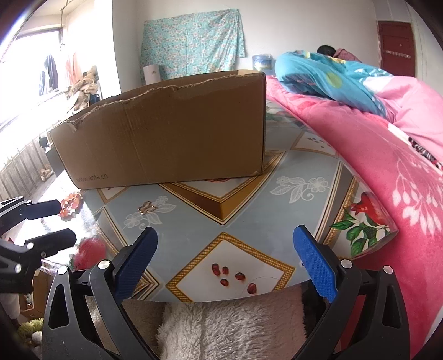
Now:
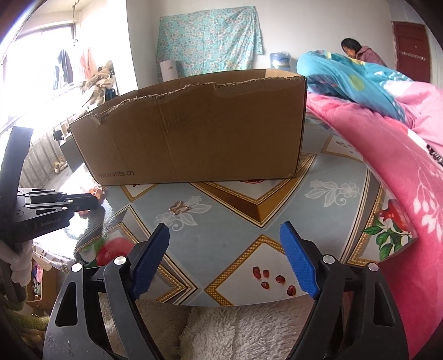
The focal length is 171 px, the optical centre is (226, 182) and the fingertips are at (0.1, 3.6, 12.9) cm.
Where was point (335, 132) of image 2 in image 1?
[308, 129]
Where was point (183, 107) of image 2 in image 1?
[146, 111]
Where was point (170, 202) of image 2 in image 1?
[140, 203]
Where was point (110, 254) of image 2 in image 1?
[85, 253]
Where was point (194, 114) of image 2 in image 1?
[156, 117]
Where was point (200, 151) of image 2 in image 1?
[165, 152]
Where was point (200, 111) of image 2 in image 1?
[162, 114]
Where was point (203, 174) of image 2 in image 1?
[170, 175]
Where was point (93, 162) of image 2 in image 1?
[72, 167]
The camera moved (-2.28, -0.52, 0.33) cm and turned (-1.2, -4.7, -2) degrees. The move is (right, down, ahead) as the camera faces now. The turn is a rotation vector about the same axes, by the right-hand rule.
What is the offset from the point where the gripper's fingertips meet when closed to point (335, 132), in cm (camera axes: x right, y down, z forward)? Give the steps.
Same point in image 1: (308, 129)
Lens distortion: too large to triangulate
Depth: about 23.9 cm
Right of the camera: about 18.6 cm
Down from the camera: about -8.5 cm
Offset = (right, down, depth) - fingertips = (18.6, -8.5, 23.9) - (0.1, 3.6, 12.9) = (18.5, -12.1, 11.0) cm
Would closing now pinch that exact spot? no
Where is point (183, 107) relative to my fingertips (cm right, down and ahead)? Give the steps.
Same point in image 1: (146, 111)
Lens distortion: too large to triangulate
Depth: about 14.1 cm
Right of the camera: about -3.9 cm
Down from the camera: about -6.8 cm
Offset = (right, down, depth) - fingertips = (-3.9, -6.8, 14.1) - (0.1, 3.6, 12.9) = (-4.0, -10.4, 1.2) cm
Would closing now pinch that exact spot? no
